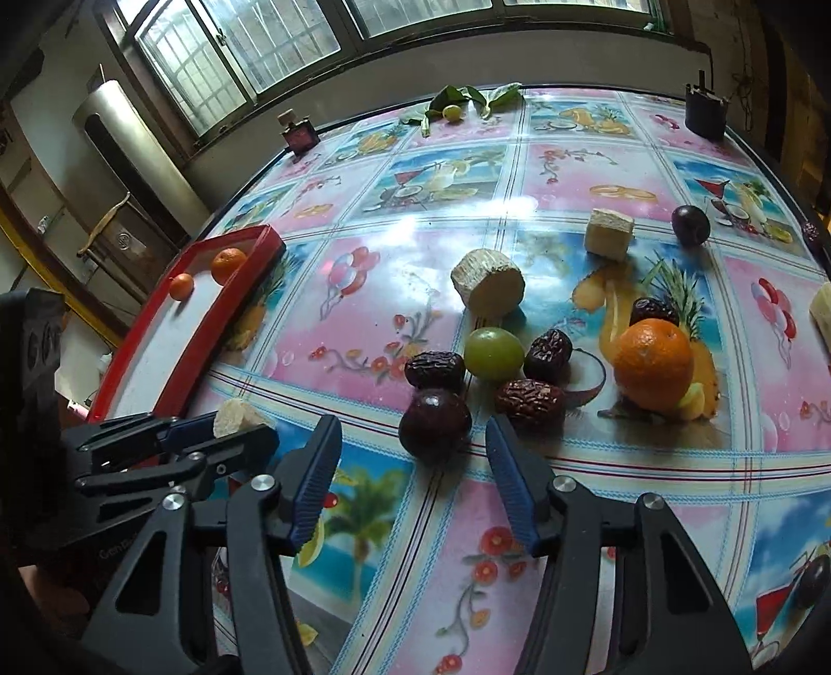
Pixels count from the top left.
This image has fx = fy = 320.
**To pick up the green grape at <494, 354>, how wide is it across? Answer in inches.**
Roughly 1.0 inches.

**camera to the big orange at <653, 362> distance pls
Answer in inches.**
That's 3.6 inches.

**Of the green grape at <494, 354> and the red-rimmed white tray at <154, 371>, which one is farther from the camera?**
I'd go with the red-rimmed white tray.

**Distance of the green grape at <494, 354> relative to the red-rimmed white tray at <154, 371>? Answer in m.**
Around 0.336 meters.

